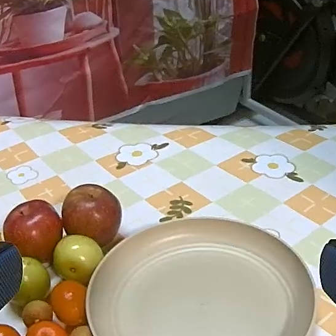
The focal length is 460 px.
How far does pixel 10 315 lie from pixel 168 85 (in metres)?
1.057

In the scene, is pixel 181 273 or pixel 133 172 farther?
pixel 133 172

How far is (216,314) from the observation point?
15.48 inches

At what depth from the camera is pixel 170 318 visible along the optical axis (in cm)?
39.3

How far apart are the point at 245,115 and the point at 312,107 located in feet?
0.815

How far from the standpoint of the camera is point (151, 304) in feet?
1.331

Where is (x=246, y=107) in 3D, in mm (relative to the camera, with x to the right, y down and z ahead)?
(285, -217, 1638)

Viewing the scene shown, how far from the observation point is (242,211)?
1.686 feet

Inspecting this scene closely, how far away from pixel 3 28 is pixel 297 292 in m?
0.901

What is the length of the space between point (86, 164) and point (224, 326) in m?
0.309

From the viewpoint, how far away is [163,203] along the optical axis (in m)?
0.535

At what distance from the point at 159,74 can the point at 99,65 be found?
21.0 centimetres

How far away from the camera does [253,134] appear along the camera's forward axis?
25.74 inches

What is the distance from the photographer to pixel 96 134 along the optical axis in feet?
2.218

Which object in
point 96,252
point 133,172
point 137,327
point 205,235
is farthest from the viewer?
point 133,172

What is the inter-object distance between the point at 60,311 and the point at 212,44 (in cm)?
115.8

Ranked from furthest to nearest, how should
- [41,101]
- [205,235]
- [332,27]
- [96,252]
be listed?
[332,27]
[41,101]
[205,235]
[96,252]

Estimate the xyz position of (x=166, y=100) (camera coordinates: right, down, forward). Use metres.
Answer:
(-0.004, -0.204, 1.395)

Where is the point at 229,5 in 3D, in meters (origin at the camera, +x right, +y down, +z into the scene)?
(0.192, -0.503, 1.362)

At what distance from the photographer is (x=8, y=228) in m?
0.428

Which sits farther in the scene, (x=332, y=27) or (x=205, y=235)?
(x=332, y=27)

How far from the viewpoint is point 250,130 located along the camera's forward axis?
26.15 inches
